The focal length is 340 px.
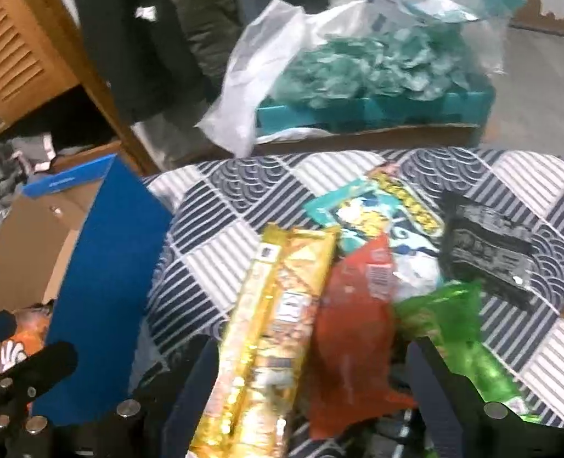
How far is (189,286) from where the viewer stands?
31.6cm

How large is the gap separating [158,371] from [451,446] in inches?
10.68

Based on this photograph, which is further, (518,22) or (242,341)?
(518,22)

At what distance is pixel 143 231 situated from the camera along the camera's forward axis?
0.328 metres

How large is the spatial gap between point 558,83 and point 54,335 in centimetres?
146.7

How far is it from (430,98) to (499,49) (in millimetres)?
113

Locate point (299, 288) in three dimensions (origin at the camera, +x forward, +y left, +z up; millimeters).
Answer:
(259, -14, -46)

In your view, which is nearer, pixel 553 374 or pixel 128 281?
pixel 553 374

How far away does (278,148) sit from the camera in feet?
1.633

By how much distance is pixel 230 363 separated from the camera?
0.809 feet

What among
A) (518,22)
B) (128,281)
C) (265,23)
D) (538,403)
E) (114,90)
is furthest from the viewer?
(518,22)

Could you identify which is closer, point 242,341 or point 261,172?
point 242,341

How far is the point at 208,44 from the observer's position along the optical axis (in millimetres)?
455

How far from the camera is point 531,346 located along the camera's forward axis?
21.8cm

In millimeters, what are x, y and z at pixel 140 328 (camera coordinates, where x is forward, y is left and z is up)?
(309, 144, -97)

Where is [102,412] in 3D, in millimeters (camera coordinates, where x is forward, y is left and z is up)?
(240, 166, -158)

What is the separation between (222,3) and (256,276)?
40.0cm

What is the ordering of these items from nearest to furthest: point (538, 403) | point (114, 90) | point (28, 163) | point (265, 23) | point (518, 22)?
point (538, 403)
point (265, 23)
point (114, 90)
point (28, 163)
point (518, 22)

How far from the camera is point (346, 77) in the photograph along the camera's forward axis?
0.354 metres

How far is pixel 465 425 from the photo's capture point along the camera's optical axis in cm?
6.1

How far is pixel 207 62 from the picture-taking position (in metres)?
0.483

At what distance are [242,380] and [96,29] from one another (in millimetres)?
599

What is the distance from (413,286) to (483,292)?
0.227ft
